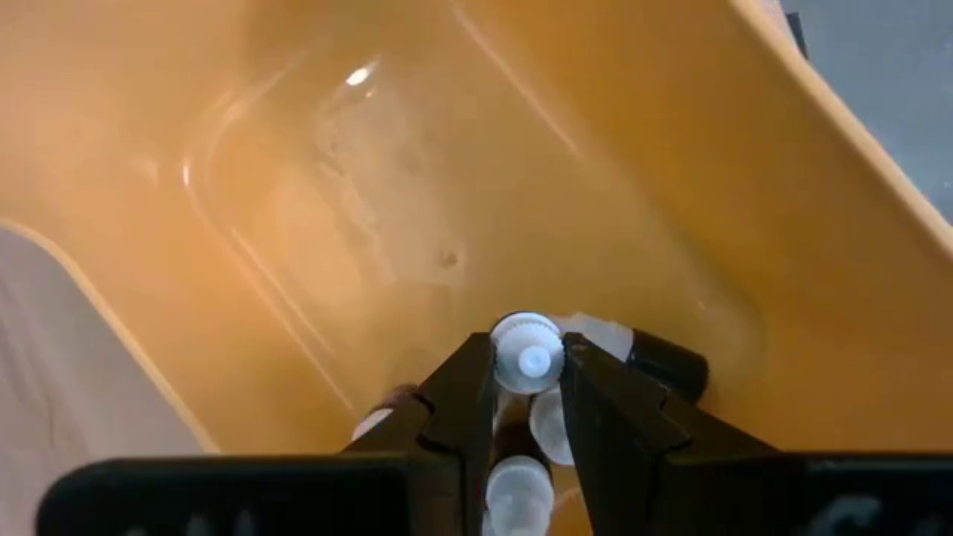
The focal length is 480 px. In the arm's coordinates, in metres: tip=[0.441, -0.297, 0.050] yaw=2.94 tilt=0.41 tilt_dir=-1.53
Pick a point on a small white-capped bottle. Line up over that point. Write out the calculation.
Small white-capped bottle: at (524, 358)
Where the gripper would land: (531, 351)
Offset right in the image ≈ -0.001 m
Offset up in the image ≈ -0.001 m
Image right, in the arm's axes = (cos(yaw), sin(yaw)) = (cos(2.94), sin(2.94)) = (-0.980, 0.200)
Image up, in the arm's axes = (-sin(yaw), cos(yaw)) = (-0.200, -0.980)
Move = offset right × image right + offset up × image up = -0.001 × (-0.980, 0.200) + (-0.001) × (-0.200, -0.980) = (0.001, 0.001) m
Goal = tip + move = (0.441, -0.297) + (0.001, 0.001) = (0.442, -0.296) m
Length of the move = √(0.001² + 0.001²) = 0.001 m
Lined up before the move (within 0.02 m)? 0.001 < 0.02, so yes
